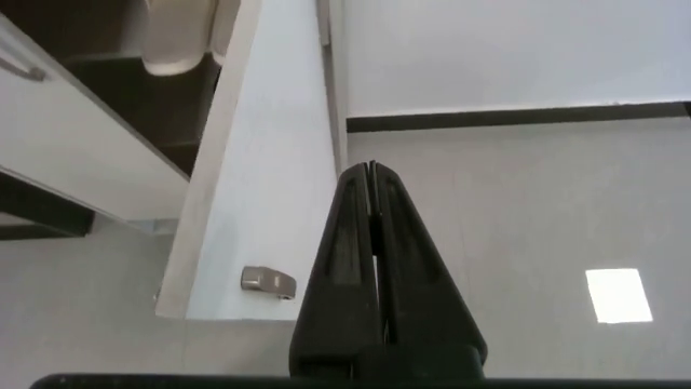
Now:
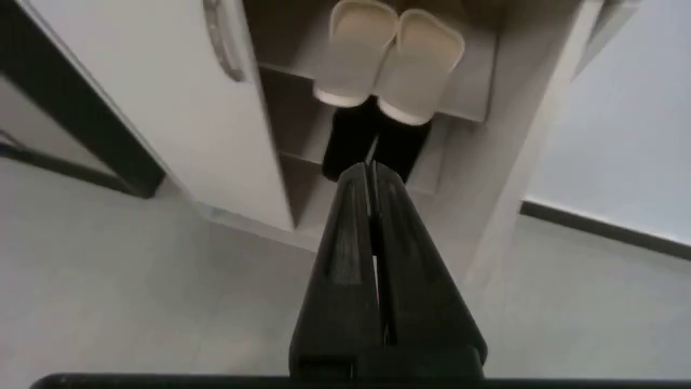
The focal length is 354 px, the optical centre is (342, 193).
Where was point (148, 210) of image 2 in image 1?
[89, 245]
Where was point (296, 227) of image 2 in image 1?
hidden
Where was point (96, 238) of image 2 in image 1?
[45, 291]
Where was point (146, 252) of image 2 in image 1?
[100, 287]
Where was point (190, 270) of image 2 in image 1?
[149, 289]
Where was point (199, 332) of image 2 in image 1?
[176, 343]
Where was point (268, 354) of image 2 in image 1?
[249, 341]
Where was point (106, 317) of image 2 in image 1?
[80, 361]
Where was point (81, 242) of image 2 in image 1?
[30, 300]
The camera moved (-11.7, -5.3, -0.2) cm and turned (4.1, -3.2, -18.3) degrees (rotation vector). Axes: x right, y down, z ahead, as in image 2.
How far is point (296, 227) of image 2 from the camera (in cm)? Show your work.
Match in image 1: hidden, so can't triangulate
Depth ≈ 86.8 cm
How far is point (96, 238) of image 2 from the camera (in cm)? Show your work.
Match in image 1: (45, 291)
Lens distortion: small
Without the rotation = (45, 291) rotated by (-4.1, 3.2, 18.3) degrees = (55, 220)
Shift in x = 55 - 96 = -41 px
Pixels from centre = 55 - 342 = -287 px
Depth = (focal length · move right - pixels from centre · move ahead) / shift = (354 · (-11.7) - (-287) · (-0.2)) / (-41) = (-4141.8 - 57.4) / (-41) = -4199.2 / (-41) = 102.4 cm
